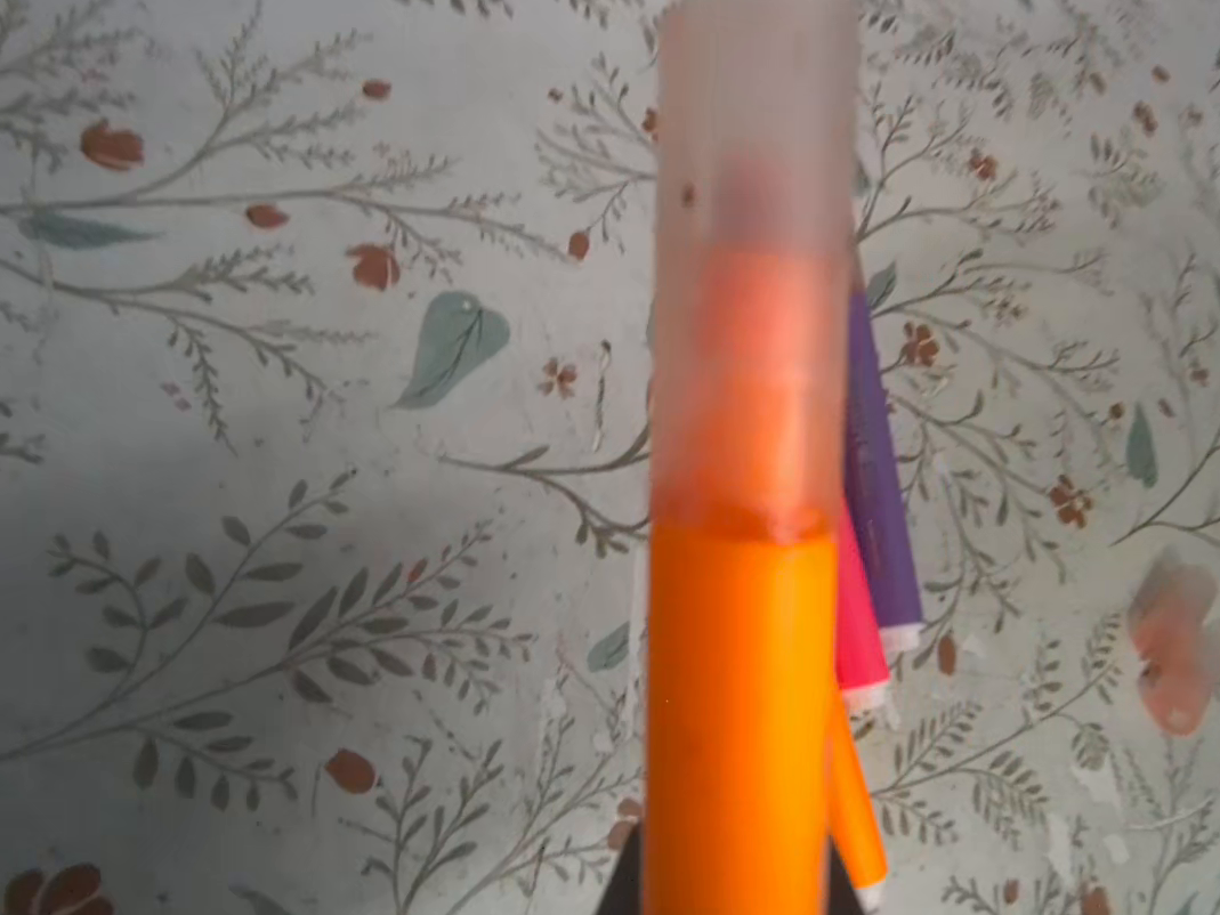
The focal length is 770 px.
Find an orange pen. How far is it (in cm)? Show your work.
Pixel: (725, 912)
Edges: (650, 541), (835, 545)
Apparent span = √((835 - 650)² + (545 - 541)²) = 185 px
Real span ≈ 1.4 cm
Distance from the camera = focal length · real span / apparent span = 770 · 1.4 / 185 = 5.8 cm
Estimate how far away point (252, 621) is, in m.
0.152
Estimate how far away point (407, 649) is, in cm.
16.3
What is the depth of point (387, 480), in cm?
17.1
